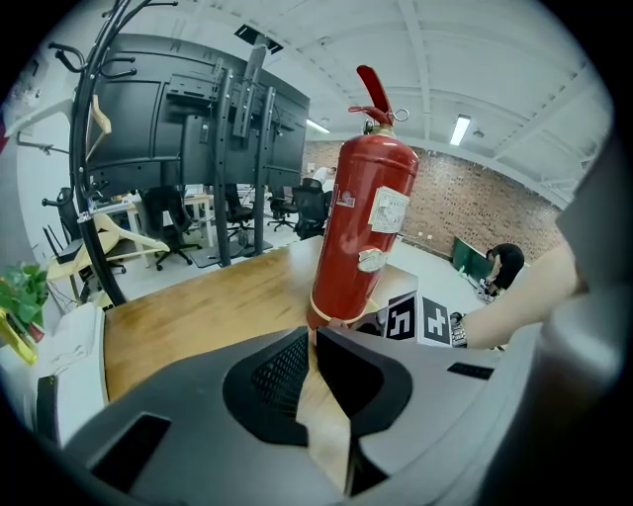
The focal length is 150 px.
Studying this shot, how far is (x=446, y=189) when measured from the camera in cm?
267.5

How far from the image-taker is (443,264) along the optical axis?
2.73 m

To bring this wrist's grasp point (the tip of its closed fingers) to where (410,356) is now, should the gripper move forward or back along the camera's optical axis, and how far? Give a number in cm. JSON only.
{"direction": "back", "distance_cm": 5.9}

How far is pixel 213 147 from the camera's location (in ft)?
1.51

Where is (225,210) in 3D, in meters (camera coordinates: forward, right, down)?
(0.582, -0.375, -0.161)

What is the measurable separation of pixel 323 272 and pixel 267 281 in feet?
0.86

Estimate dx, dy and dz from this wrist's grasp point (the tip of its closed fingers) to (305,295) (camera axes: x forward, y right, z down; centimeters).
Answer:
(32.3, -2.9, 9.2)

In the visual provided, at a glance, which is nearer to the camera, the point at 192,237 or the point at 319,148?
the point at 192,237

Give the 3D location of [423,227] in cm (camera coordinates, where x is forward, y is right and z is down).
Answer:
(320.1, 278.8, -48.9)

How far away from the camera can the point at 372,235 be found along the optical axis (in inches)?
7.98

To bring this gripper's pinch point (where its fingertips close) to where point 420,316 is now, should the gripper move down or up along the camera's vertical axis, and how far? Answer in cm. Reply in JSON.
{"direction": "down", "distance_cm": 2.4}

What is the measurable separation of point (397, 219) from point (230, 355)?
0.23 meters

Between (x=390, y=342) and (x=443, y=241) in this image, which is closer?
(x=390, y=342)

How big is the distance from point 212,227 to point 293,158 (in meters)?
2.41

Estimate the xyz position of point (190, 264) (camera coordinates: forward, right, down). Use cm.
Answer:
(152.9, -149.1, 21.0)

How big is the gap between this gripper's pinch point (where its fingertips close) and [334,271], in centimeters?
14.2

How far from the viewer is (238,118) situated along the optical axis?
1.589 ft

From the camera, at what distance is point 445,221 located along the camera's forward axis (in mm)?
2858

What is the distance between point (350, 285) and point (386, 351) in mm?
185

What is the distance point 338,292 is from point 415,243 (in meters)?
4.09

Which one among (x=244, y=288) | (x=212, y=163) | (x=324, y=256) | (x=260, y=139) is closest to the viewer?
(x=324, y=256)

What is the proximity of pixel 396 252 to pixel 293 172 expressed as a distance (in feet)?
9.30

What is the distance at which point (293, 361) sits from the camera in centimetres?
8.2

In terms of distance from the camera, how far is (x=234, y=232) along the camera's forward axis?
7.533 feet

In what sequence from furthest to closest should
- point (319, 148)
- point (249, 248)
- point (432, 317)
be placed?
point (319, 148) → point (249, 248) → point (432, 317)

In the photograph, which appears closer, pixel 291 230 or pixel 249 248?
pixel 249 248

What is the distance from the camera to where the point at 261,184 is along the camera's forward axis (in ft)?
2.23
